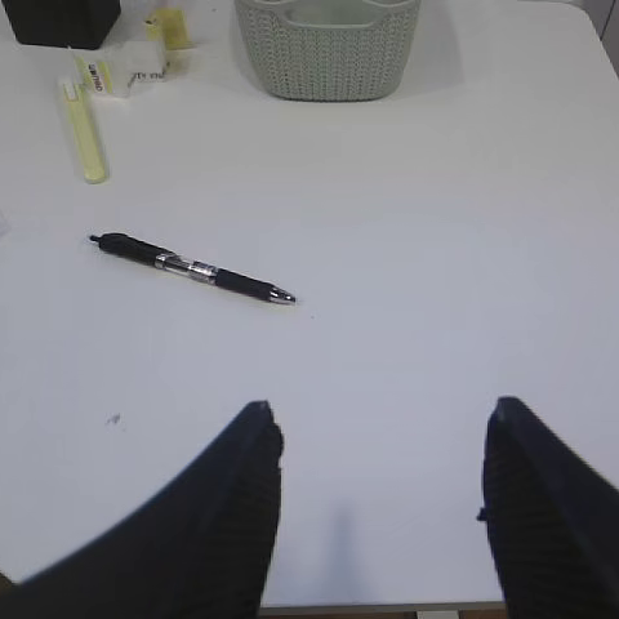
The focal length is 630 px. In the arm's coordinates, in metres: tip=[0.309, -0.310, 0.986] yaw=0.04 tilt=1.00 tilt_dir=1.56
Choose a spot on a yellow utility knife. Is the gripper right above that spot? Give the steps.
Yellow utility knife: pixel (89, 148)
Spot straight below the gripper: (338, 589)
Error right in the image ≈ -0.191 m
Error up in the image ≈ 0.308 m
Image right, in the arm's axes = (cos(yaw), sin(yaw)) = (cos(0.04), sin(0.04)) = (0.999, 0.040)
Image up, in the arm's axes = (-sin(yaw), cos(yaw)) = (-0.040, 0.999)
Move = error right · image right + error up · image up = -0.191 · (0.999, 0.040) + 0.308 · (-0.040, 0.999) = (-0.203, 0.300) m
New position = tip + move = (0.309, -0.310) + (-0.203, 0.300) = (0.106, -0.010) m
Distance to move = √((-0.203)² + 0.300²) = 0.362 m
Lined up (within 0.02 m)? 0.362 ≥ 0.02, so no
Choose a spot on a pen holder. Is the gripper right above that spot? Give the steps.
Pen holder: pixel (315, 50)
Spot straight below the gripper: (338, 589)
Error right in the image ≈ -0.025 m
Error up in the image ≈ 0.383 m
Image right, in the arm's axes = (cos(yaw), sin(yaw)) = (cos(0.04), sin(0.04)) = (0.999, 0.040)
Image up, in the arm's axes = (-sin(yaw), cos(yaw)) = (-0.040, 0.999)
Move = error right · image right + error up · image up = -0.025 · (0.999, 0.040) + 0.383 · (-0.040, 0.999) = (-0.040, 0.382) m
New position = tip + move = (0.309, -0.310) + (-0.040, 0.382) = (0.269, 0.072) m
Distance to move = √((-0.040)² + 0.382²) = 0.384 m
Lined up (within 0.02 m)? 0.384 ≥ 0.02, so no
